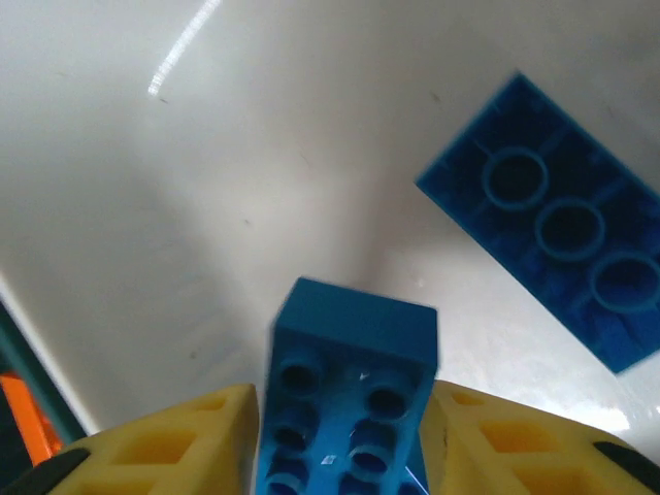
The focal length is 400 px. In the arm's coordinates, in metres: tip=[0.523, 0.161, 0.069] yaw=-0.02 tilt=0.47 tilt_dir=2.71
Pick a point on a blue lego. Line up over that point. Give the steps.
Blue lego: at (351, 352)
Spot straight below the gripper: (338, 400)
Error right in the image: about 0.009 m
Error up in the image: about 0.022 m
Image right, in the arm's axes = (cos(yaw), sin(yaw)) = (cos(-0.02), sin(-0.02)) = (1.000, -0.020)
Image up, in the arm's axes = (-sin(yaw), cos(yaw)) = (0.020, 1.000)
Move = error right * image right + error up * image up = 0.009 * (1.000, -0.020) + 0.022 * (0.020, 1.000) = (0.009, 0.022) m
Target = tip + move = (0.523, 0.161) + (0.009, 0.022) = (0.532, 0.183) m
Length of the move = sqrt(0.009^2 + 0.022^2) = 0.024 m
Already lined up (within 0.02 m)? 0.024 >= 0.02, so no
